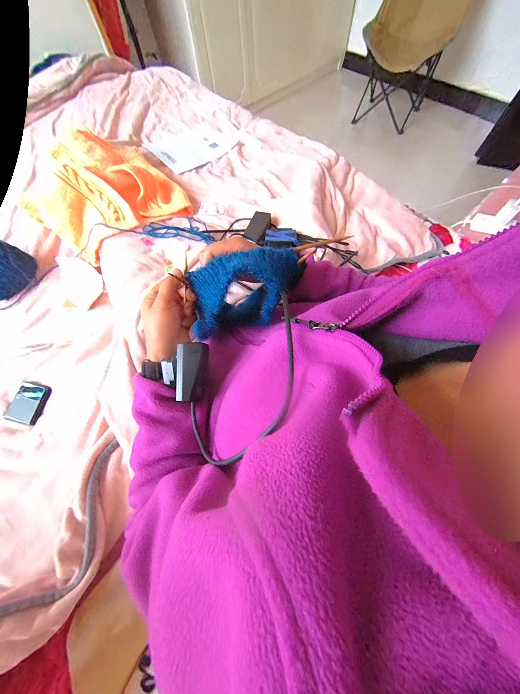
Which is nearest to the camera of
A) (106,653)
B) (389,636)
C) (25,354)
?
(389,636)

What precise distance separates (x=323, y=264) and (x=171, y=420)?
320 millimetres

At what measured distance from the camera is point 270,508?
3.76 inches

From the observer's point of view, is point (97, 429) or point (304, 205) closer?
point (97, 429)

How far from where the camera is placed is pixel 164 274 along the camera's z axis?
0.532 metres

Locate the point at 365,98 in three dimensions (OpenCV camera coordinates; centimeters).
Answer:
(84.5, -199.0, 184.6)

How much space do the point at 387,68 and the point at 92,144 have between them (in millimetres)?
2046

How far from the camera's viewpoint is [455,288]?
0.538ft

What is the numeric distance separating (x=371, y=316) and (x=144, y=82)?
150.9 cm

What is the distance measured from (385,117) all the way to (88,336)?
239.1 cm

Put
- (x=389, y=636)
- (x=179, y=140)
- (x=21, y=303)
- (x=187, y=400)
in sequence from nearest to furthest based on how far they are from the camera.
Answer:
(x=389, y=636), (x=187, y=400), (x=21, y=303), (x=179, y=140)

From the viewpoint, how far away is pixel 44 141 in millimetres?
855

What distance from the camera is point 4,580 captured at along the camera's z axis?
15.33 inches

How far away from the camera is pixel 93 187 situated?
624 mm

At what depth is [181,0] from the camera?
117.7 cm

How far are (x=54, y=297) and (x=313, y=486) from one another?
785mm

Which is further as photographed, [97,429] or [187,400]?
[97,429]

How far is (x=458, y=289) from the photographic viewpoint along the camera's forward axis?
163 millimetres

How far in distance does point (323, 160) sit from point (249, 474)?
3.133ft

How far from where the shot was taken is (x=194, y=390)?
274 millimetres

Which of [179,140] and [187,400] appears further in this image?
[179,140]

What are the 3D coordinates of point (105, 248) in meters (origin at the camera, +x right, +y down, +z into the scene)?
(-0.395, -0.251, 0.588)

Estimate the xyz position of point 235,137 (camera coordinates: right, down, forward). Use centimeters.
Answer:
(-9.2, -77.7, 85.7)
